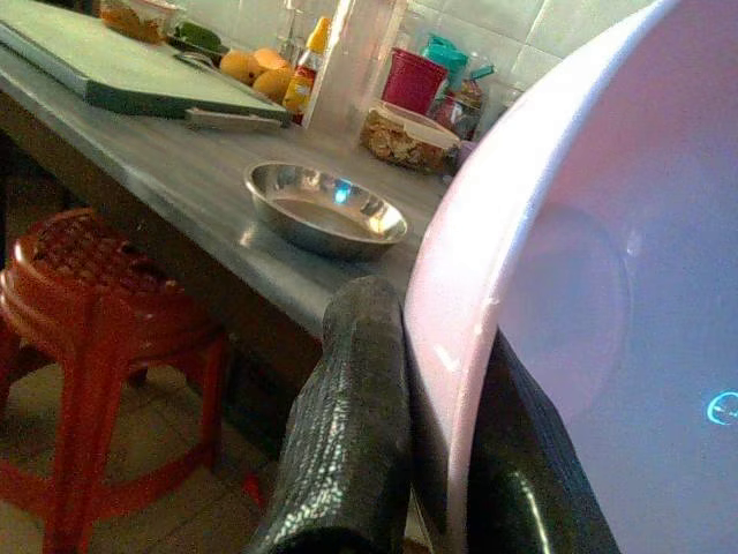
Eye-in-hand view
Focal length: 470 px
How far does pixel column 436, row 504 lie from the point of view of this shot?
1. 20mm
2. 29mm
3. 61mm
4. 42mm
3.

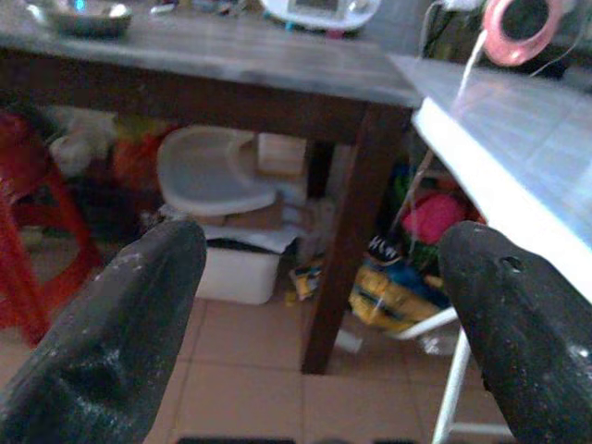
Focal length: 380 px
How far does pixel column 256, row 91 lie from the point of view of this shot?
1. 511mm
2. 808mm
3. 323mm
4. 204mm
1.

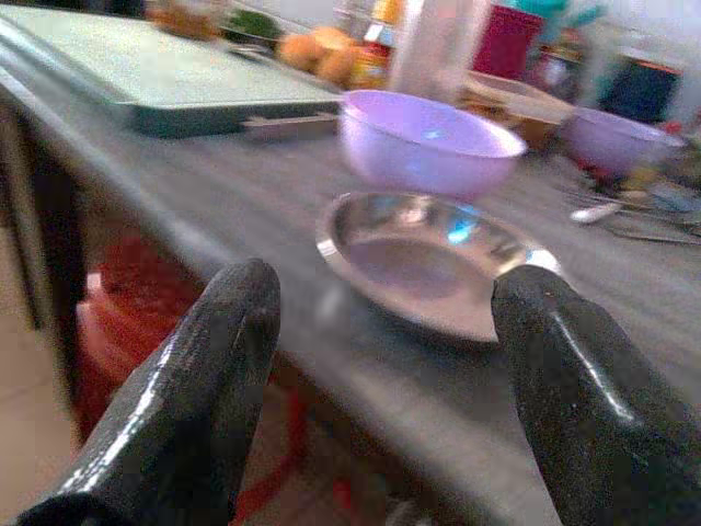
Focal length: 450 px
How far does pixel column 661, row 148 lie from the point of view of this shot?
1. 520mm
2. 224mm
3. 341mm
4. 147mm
1.

